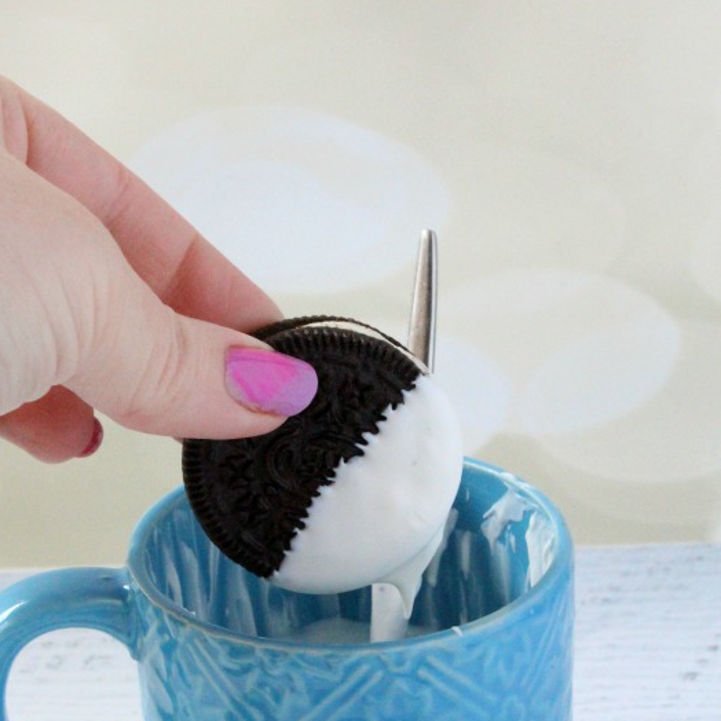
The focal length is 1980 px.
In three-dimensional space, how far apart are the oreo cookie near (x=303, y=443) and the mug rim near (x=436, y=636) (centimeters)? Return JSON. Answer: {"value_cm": 4.4}
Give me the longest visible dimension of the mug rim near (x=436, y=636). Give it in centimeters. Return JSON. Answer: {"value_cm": 7.2}
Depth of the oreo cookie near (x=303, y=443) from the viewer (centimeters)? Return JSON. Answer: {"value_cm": 33.6}
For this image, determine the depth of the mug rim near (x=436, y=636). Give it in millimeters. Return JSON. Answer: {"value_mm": 313}
